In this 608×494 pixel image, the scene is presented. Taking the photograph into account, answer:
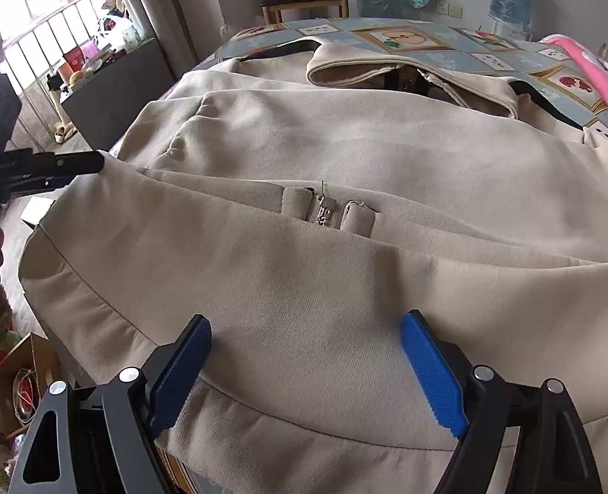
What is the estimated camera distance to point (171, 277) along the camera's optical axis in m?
0.14

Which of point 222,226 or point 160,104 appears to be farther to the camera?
point 160,104

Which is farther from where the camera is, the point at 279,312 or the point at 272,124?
the point at 272,124

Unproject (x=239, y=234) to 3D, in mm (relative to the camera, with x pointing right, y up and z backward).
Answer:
(-31, 6, -132)

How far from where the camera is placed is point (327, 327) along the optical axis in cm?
11.4

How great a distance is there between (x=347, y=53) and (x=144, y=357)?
285 mm

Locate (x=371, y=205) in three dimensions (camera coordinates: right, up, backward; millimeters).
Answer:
(32, 20, -130)

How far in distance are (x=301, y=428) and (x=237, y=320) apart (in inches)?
2.17

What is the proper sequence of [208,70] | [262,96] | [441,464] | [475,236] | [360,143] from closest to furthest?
[441,464], [475,236], [360,143], [262,96], [208,70]

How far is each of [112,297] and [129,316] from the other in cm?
2.0

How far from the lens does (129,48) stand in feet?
2.96

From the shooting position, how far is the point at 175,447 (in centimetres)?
9.1

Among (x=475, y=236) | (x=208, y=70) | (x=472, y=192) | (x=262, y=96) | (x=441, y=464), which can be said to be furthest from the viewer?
(x=208, y=70)

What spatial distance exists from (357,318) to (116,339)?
0.12 metres

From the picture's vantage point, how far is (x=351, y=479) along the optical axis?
8.1cm

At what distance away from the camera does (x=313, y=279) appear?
120mm

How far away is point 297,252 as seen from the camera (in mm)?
124

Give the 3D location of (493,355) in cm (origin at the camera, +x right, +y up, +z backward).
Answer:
(8.0, -4.6, -9.2)

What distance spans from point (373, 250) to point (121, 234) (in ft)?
0.49

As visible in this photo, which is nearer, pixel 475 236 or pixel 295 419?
pixel 295 419

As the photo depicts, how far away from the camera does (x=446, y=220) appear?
0.405 ft

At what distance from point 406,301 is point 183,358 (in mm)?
89

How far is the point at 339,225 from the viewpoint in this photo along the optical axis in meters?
0.13
